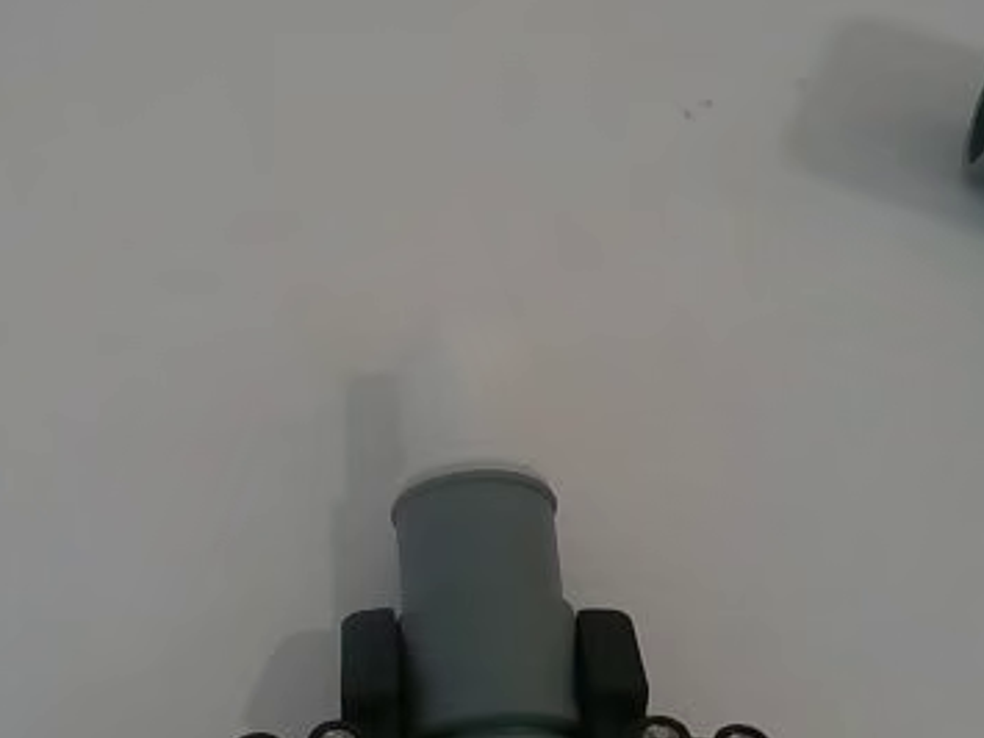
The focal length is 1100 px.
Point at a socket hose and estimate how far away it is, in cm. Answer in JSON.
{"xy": [486, 611], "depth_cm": 16.0}
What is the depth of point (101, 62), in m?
0.23
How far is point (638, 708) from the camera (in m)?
0.15
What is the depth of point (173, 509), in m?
0.19
